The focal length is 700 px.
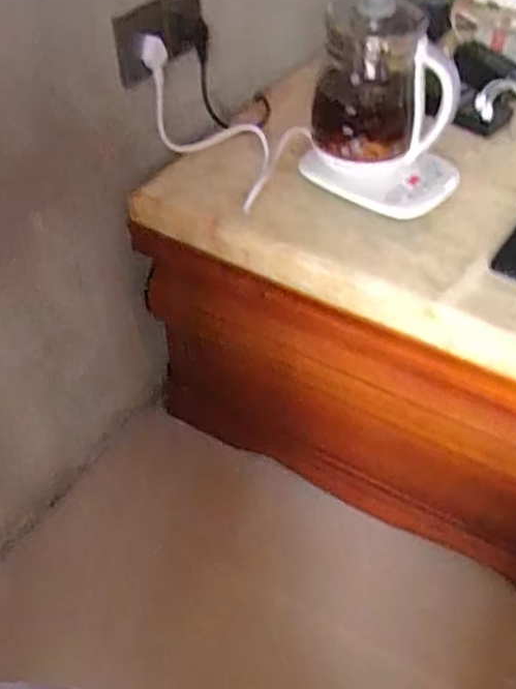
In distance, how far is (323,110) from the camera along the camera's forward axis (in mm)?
954

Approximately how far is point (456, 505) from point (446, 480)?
5.6 centimetres

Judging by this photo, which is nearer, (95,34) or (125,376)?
(95,34)

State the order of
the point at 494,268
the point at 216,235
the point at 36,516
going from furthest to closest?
the point at 36,516 > the point at 216,235 > the point at 494,268

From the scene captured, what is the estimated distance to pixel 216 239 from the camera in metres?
0.988

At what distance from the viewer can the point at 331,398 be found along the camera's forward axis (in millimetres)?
1046

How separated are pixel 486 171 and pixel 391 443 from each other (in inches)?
17.03

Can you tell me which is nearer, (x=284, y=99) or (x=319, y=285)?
(x=319, y=285)

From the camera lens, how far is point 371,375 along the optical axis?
3.128ft

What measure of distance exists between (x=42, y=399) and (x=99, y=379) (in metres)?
0.126

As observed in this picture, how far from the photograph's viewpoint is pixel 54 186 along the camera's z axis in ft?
3.097

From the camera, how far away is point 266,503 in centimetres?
130.9

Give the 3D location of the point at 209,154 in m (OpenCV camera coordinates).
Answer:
(-0.070, -0.273, 1.071)

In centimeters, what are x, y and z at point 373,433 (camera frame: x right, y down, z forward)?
(17.4, 13.5, 103.2)

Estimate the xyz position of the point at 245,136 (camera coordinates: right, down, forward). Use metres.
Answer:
(-0.017, -0.303, 1.079)

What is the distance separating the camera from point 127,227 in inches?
40.86

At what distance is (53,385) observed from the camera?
108.1 centimetres

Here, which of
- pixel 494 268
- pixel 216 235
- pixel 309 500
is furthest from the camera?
pixel 309 500

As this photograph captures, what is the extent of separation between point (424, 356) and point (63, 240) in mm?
505

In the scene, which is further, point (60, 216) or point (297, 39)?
point (297, 39)

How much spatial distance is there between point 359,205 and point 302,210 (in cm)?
8.3

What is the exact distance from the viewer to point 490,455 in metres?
0.923

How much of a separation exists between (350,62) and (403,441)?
507mm
